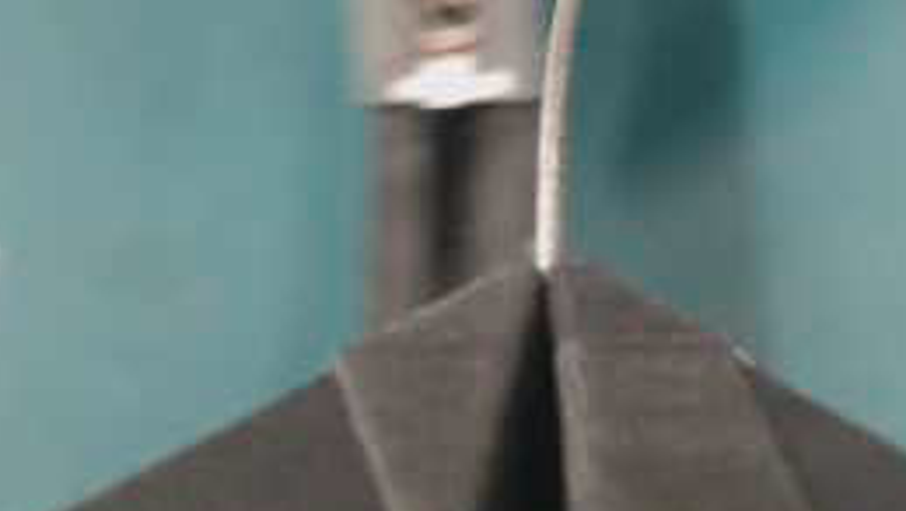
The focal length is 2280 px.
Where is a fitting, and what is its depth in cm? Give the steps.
Location: (439, 8)
Edges: (349, 8), (538, 3)
Apparent span = sqrt((538 - 349)^2 + (8 - 3)^2) = 189 px
Real span ≈ 2.0 cm
Distance = focal length * real span / apparent span = 2280 * 2.0 / 189 = 24.1 cm
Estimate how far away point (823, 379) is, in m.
0.277
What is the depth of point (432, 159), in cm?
25.4
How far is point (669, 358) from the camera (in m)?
0.129
